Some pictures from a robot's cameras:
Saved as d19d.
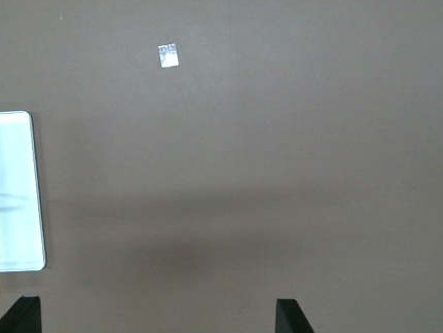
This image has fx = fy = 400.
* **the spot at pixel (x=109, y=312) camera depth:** 608mm
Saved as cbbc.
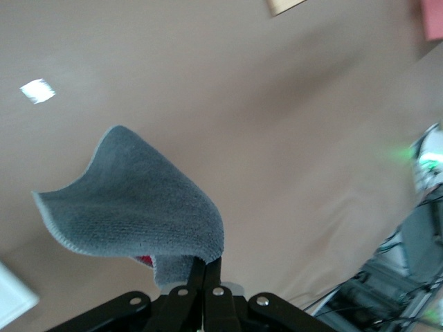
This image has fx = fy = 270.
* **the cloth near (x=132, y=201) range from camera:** 170mm
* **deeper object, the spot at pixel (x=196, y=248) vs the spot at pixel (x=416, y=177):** The spot at pixel (x=416, y=177)
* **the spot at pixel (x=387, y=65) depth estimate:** 846mm
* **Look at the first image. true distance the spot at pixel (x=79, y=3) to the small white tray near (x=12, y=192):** 294mm
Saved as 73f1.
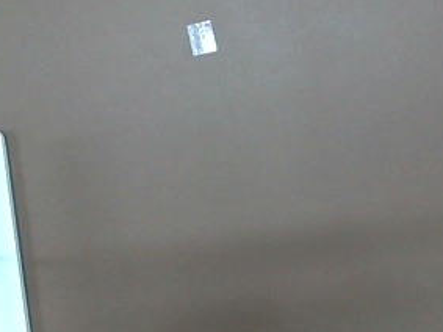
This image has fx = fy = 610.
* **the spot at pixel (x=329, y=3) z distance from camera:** 580mm
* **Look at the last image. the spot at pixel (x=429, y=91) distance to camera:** 581mm
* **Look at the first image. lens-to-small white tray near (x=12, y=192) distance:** 569mm
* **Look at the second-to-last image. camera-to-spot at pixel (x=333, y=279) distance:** 887mm
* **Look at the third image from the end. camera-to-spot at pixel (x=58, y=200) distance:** 579mm
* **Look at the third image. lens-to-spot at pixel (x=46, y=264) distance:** 622mm
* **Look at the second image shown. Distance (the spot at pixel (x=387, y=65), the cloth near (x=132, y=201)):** 957mm
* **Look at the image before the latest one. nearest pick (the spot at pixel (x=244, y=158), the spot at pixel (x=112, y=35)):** The spot at pixel (x=112, y=35)
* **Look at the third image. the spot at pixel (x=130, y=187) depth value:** 609mm
